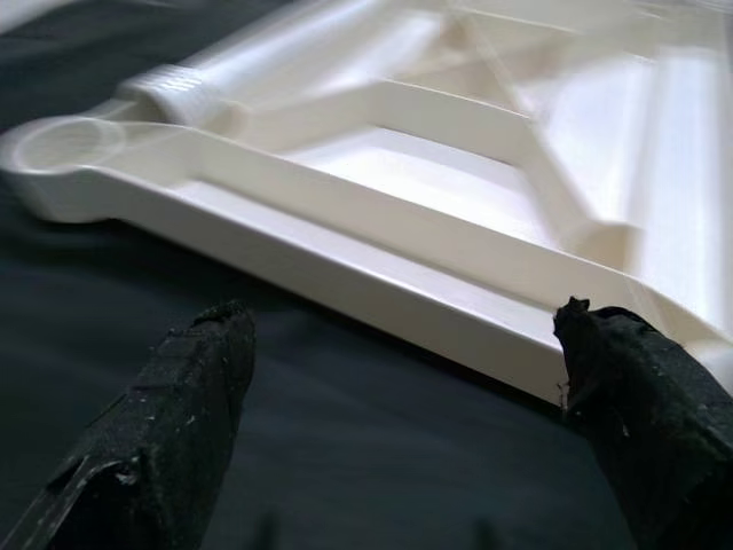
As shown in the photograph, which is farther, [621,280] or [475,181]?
[475,181]

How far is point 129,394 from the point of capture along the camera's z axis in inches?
2.64

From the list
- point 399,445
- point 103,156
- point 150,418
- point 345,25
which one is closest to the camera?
point 150,418

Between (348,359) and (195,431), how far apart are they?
0.112m

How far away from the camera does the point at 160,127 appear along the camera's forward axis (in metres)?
0.231

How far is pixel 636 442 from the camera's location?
0.071 meters

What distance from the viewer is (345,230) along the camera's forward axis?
0.215 meters

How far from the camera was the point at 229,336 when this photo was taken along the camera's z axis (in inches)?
3.33

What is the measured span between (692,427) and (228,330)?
7.3 centimetres

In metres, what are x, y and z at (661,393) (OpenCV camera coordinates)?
(0.043, 0.018, 0.067)

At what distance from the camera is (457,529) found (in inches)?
5.30

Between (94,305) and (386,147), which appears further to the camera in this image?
(386,147)

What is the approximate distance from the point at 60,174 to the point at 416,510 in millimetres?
203

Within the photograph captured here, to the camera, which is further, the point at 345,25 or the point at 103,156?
the point at 345,25

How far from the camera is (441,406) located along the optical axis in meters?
0.168

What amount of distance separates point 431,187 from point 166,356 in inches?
7.62

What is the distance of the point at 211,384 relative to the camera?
0.250ft

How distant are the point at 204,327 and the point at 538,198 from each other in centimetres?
20.5

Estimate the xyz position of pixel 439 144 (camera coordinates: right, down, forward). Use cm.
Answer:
(4.3, -7.4, 27.7)

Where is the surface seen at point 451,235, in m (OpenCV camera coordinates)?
(0.036, -0.014, 0.197)

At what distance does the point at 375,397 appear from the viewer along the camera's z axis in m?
0.169

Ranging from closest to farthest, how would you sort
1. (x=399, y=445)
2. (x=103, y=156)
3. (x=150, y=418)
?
(x=150, y=418), (x=399, y=445), (x=103, y=156)

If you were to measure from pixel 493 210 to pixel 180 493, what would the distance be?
206 millimetres
